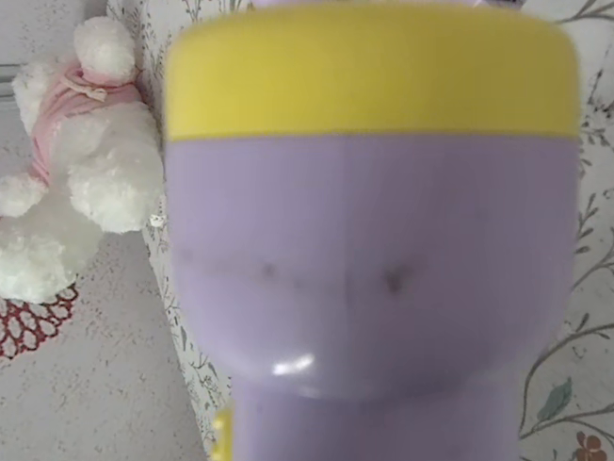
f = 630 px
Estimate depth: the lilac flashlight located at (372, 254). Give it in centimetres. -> About 6.1 cm.
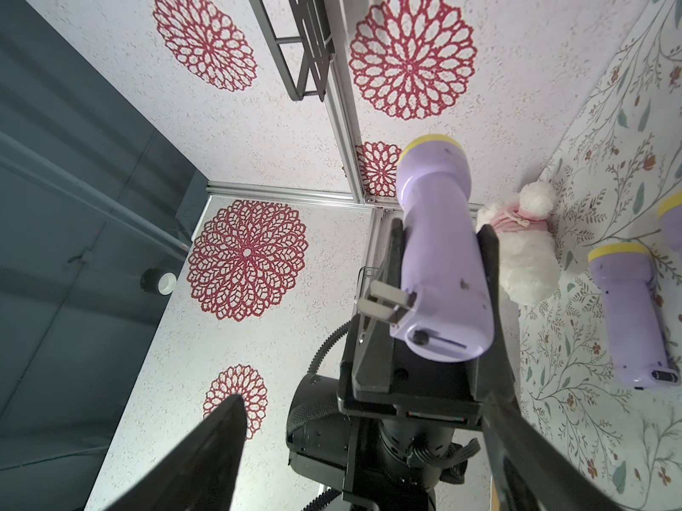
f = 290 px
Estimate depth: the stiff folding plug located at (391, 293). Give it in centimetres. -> About 10.4 cm.
